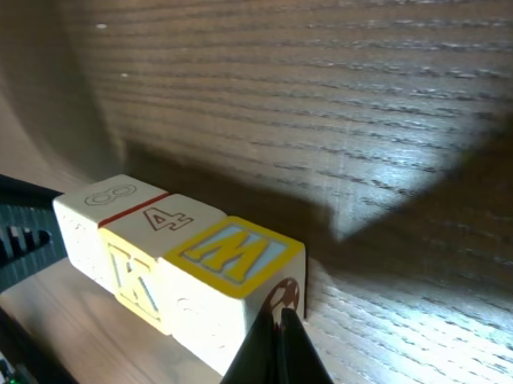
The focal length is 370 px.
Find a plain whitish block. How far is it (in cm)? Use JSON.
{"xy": [93, 205], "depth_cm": 12.8}
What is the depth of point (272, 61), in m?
0.091
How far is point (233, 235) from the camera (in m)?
0.110
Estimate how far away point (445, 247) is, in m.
0.081
